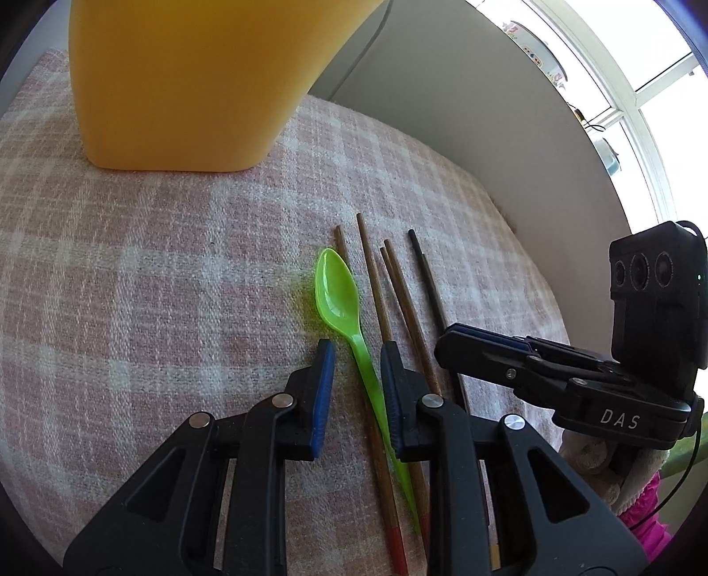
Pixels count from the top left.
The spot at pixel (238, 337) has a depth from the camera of 10 cm.
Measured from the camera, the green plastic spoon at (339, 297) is 13 cm away.
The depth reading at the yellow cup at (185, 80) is 6 cm.
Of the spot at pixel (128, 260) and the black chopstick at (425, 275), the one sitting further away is the black chopstick at (425, 275).
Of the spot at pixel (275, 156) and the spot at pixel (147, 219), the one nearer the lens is the spot at pixel (147, 219).
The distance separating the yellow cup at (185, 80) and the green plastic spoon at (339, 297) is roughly 12 cm.
